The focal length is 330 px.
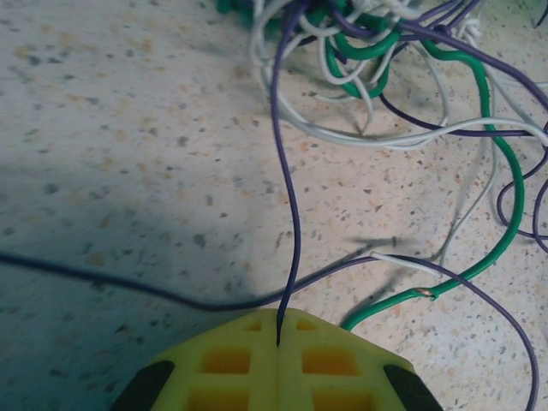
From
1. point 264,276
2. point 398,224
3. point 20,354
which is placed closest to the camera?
point 20,354

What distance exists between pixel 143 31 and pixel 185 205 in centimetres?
5.1

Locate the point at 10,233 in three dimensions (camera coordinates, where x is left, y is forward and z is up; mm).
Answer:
(61, 76, -7)

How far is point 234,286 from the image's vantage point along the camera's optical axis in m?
0.097

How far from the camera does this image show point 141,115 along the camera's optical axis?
0.091 meters

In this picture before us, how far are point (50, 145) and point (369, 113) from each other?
103 mm

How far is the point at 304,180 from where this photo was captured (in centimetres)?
11.1

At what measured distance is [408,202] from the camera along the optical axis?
0.130 m

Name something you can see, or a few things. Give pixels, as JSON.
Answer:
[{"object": "green cable", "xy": [518, 184]}, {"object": "dark purple cable", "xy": [285, 171]}]

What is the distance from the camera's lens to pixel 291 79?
0.371 feet

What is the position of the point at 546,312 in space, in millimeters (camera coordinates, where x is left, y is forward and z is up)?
(-134, 162, -52)

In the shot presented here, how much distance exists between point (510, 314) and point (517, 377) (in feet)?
0.088

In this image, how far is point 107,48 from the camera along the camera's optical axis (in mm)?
89

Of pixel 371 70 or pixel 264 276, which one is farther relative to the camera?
pixel 371 70

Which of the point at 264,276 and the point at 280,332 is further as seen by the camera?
the point at 264,276

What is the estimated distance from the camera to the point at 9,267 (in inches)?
2.95

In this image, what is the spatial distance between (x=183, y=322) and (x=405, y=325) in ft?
0.266

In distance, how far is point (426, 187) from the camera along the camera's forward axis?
0.135 m
